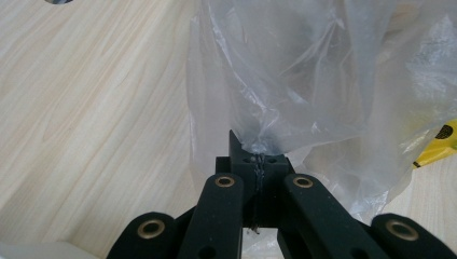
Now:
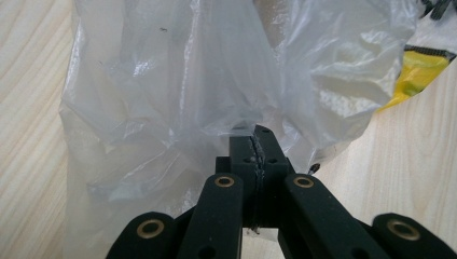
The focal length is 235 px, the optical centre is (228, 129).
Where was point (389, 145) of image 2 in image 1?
[425, 196]
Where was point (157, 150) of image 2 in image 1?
hidden
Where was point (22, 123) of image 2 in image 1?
[146, 165]
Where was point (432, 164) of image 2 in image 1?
out of view
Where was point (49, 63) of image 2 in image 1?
[162, 120]
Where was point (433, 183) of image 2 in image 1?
out of view
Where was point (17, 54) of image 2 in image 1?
[141, 113]
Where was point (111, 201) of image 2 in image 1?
hidden
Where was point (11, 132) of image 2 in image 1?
[140, 171]
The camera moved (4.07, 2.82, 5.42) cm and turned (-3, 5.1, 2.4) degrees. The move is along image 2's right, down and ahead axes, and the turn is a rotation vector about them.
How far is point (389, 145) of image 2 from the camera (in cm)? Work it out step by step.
Match in image 1: (425, 196)
Lens distortion: small
With the camera's turn undone = (425, 196) rotated by (3, -5.1, -2.4) degrees = (392, 172)
Parallax in y = 172 - 145 = 27 px
Pixels from centre = 172 - 129 = 43 px
Depth = (focal length · move down - pixels from centre · move ahead) / parallax = (235 · 2.82 - 43 · 5.42) / 27 = (662.7 - 233.06) / 27 = 429.64 / 27 = 15.9 cm
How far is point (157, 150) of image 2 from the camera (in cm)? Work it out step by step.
Match in image 1: hidden, so can't triangulate
Depth by eye ≈ 14.8 cm
